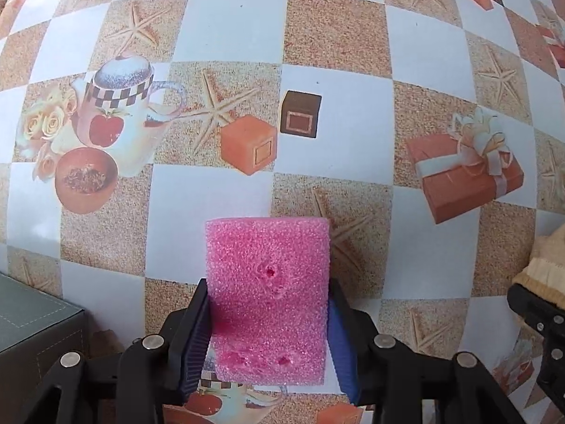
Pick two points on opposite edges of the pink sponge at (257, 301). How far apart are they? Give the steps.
True span: about 4.3 cm
Endpoints: (211, 301), (327, 301)
Span in pixels = 327 - 211 = 116 px
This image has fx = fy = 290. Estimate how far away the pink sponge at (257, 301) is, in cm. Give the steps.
Depth = focal length * true span / span in pixels = 290 * 4.3 / 116 = 10.8 cm
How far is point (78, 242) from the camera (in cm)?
13.0
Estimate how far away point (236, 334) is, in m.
0.103
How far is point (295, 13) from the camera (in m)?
0.126
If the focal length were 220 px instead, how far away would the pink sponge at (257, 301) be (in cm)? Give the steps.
Depth = focal length * true span / span in pixels = 220 * 4.3 / 116 = 8.2 cm
